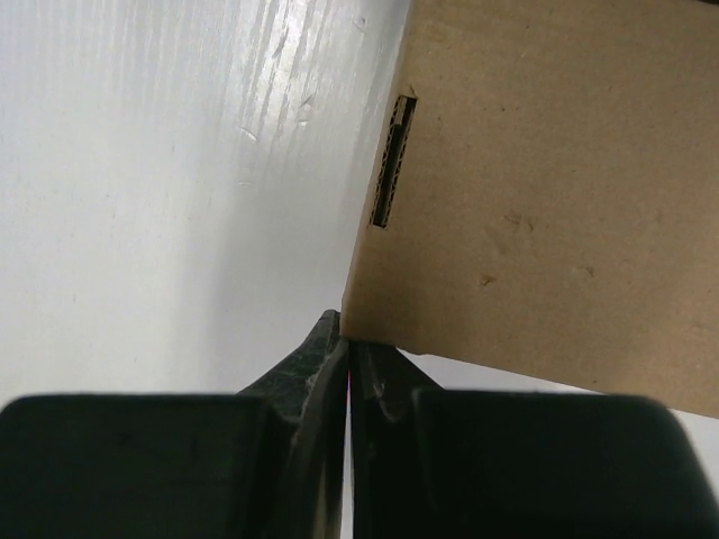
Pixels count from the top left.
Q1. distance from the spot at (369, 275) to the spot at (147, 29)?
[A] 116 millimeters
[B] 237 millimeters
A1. A

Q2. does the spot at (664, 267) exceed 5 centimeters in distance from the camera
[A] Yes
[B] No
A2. A

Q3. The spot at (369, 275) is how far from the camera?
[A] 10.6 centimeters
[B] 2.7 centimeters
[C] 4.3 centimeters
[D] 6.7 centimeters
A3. A

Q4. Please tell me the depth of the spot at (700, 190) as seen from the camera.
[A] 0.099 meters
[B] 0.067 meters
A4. A

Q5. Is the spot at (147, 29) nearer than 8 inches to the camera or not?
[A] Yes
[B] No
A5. A

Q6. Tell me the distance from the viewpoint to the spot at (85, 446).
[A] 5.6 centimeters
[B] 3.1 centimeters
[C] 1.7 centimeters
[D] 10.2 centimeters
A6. B

